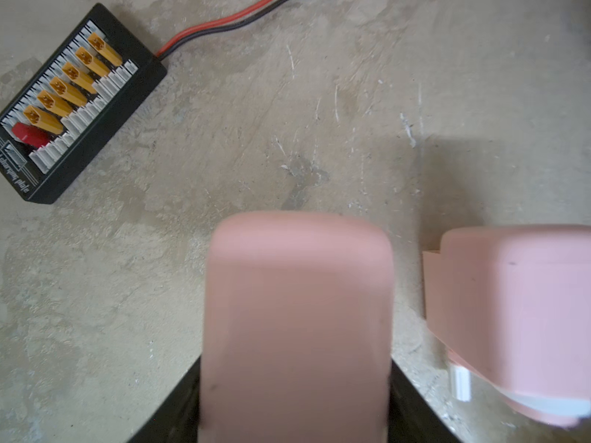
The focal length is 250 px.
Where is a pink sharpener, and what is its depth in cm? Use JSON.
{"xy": [529, 299], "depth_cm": 9.8}
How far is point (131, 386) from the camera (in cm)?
18.9
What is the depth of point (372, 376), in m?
0.061
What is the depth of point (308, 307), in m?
0.061
